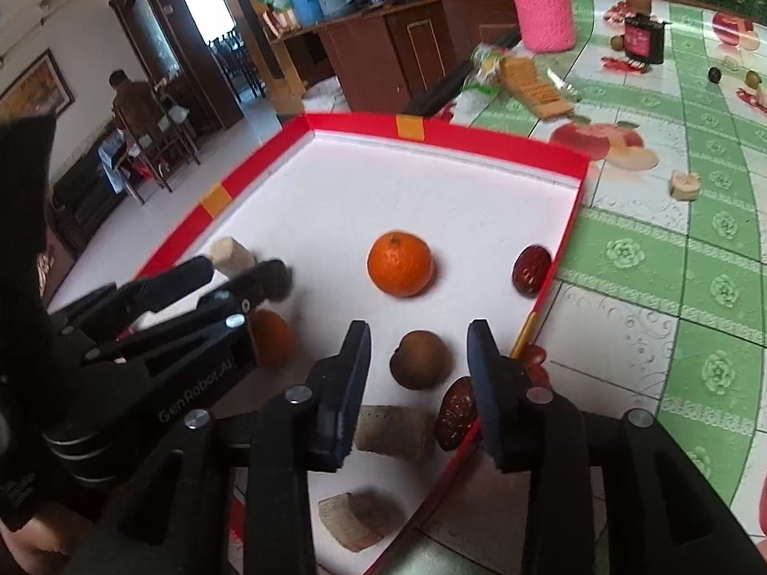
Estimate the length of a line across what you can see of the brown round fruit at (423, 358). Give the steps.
True size: about 2.6 cm
Endpoints: (407, 388), (438, 335)
Size in the image = sqrt((438 - 407)^2 + (388 - 335)^2) = 61 px
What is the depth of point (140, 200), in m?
2.541
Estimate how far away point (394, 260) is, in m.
0.159
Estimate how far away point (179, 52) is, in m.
2.384
